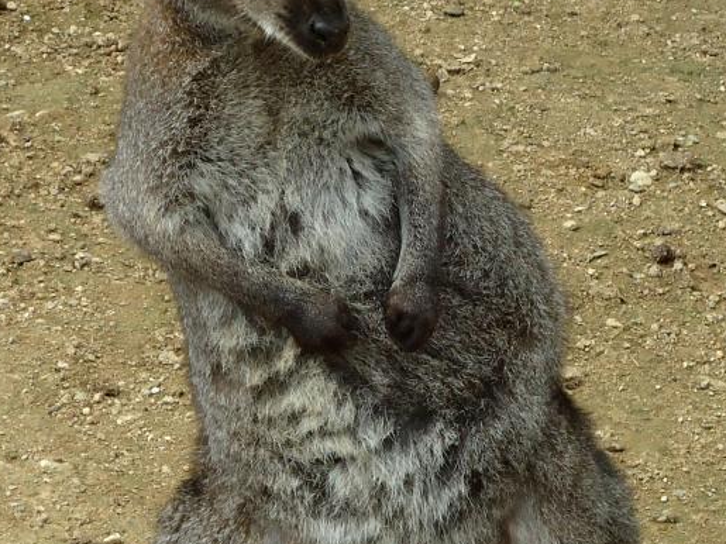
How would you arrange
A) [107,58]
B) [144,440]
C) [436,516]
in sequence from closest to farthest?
[436,516] < [144,440] < [107,58]

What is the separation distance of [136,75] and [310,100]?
43 centimetres

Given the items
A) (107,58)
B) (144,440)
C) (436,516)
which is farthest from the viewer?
(107,58)

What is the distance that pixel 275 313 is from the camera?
4434 millimetres

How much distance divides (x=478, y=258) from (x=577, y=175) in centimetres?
243

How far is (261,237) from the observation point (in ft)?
14.9

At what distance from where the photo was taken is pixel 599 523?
4730 mm

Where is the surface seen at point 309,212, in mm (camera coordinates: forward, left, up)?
(4567, 117, 131)

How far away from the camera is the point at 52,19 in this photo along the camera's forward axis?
7.71 m

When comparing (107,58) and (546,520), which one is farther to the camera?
(107,58)

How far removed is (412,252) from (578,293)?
2188 millimetres

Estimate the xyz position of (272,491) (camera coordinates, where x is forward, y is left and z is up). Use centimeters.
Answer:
(461, 20, -48)

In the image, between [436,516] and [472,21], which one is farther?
[472,21]

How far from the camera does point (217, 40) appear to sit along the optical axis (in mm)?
4499

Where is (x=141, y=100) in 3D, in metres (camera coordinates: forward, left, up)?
(4.61, 0.49, 0.38)

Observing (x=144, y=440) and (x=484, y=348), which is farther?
(x=144, y=440)

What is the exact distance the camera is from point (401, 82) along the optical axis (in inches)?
182

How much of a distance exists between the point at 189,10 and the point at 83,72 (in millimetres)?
3100

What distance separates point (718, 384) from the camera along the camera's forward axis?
6291 mm

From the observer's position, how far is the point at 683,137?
7.21 metres

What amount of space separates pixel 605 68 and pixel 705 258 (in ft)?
3.55

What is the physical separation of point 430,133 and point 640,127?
2.77 metres

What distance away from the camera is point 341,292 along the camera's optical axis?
4572mm
